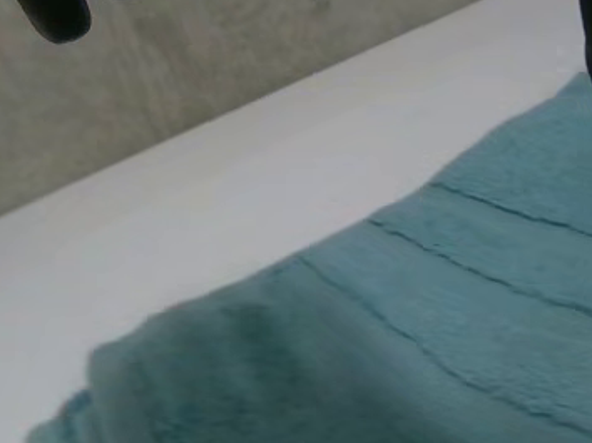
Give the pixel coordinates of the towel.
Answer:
(450, 413)

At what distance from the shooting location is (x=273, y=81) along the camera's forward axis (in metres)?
0.70

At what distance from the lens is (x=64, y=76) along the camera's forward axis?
0.61 meters

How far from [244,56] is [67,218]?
0.25 m

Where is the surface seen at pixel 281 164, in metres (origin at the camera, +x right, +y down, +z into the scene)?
(-0.011, -0.044, 0.506)

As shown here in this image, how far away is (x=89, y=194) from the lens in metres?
0.59

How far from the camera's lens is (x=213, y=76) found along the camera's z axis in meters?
0.67

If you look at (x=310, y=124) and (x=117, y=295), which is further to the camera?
(x=310, y=124)

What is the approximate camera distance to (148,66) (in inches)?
25.14

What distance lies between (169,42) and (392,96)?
0.767ft

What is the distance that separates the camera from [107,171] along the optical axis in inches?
24.97

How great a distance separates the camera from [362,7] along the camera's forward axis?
721 mm

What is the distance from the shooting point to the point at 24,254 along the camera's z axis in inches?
20.29

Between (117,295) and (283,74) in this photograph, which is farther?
(283,74)

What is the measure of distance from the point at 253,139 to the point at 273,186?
12.1 centimetres

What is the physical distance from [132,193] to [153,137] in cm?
11.6

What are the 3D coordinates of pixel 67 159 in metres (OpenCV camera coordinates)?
(-0.217, -0.060, 0.630)

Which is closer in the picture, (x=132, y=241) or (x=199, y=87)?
(x=132, y=241)
